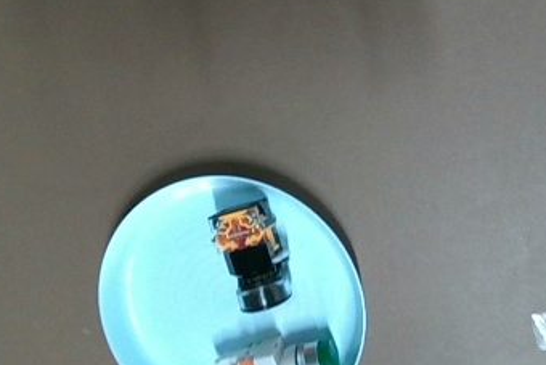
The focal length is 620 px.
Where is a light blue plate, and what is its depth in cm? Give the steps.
Location: (169, 306)
Edge pixels: (100, 307), (363, 307)
Size in pixels = 363 - 100 = 263 px
Real size ≈ 18.2 cm
Depth = focal length × real size / size in pixels = 620 × 18.2 / 263 = 42.9 cm
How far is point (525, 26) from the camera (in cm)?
36.0
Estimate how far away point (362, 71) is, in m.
0.382
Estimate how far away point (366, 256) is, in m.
0.405
